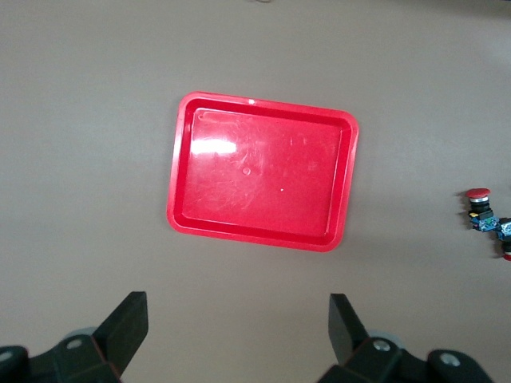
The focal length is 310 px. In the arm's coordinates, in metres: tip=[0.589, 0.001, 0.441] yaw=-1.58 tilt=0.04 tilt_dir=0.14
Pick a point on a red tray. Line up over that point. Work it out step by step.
Red tray: pixel (263, 167)
Spot straight below the gripper: (254, 216)
Offset right in the picture: about 0.020 m
Offset up in the picture: about 0.094 m
Picture right, in the arm's axes = (cos(yaw), sin(yaw)) = (cos(-1.58), sin(-1.58)) = (-0.009, -1.000)
Picture up, in the arm's axes = (-sin(yaw), cos(yaw)) = (1.000, -0.009)
Move = offset right * picture right + offset up * picture up = 0.020 * (-0.009, -1.000) + 0.094 * (1.000, -0.009) = (0.094, -0.021) m
Target = tip + move = (0.589, 0.001) + (0.094, -0.021) = (0.683, -0.020) m
Length of the move = sqrt(0.094^2 + (-0.021)^2) = 0.096 m
Lined up before moving (within 0.02 m)? 0.096 >= 0.02, so no
